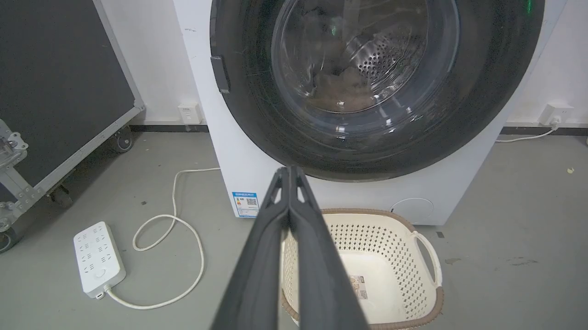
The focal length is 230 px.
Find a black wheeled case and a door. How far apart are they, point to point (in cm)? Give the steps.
Black wheeled case: pixel (55, 92), depth: about 69.2 cm
Door: pixel (257, 114), depth: about 43.1 cm
Difference across the image: about 72.1 cm
Depth difference = 69.2 - 43.1 = 26.1 cm
Distance = sqrt(difference across the image^2 + depth difference^2) = sqrt(72.1^2 + 26.1^2) = 76.7 cm
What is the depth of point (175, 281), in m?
0.57
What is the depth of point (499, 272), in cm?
54.8
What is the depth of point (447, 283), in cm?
53.7
